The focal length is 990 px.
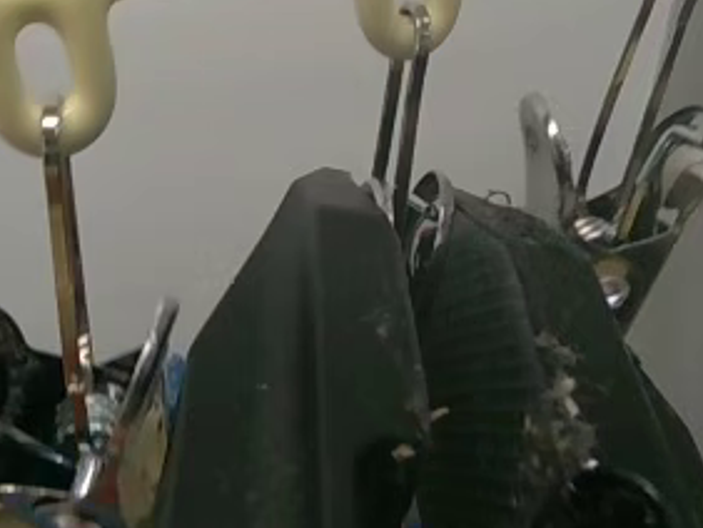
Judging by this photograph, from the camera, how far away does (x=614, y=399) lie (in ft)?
0.233

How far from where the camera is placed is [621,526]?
0.067 meters

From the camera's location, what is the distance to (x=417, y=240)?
9.8cm

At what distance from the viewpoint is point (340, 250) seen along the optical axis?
8.0cm

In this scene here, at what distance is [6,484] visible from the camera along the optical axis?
126 millimetres

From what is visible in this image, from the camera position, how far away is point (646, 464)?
68 millimetres

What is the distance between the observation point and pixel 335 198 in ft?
0.288

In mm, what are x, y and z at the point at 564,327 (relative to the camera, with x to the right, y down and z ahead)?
(16, 5, 75)

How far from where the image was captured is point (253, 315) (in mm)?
76

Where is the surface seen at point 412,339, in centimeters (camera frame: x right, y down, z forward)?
(0.4, 0.5, 7.3)

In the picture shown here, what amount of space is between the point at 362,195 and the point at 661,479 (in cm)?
3.6

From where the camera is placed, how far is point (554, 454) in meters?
0.067

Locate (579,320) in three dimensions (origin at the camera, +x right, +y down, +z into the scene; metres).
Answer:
(0.017, 0.004, 0.077)
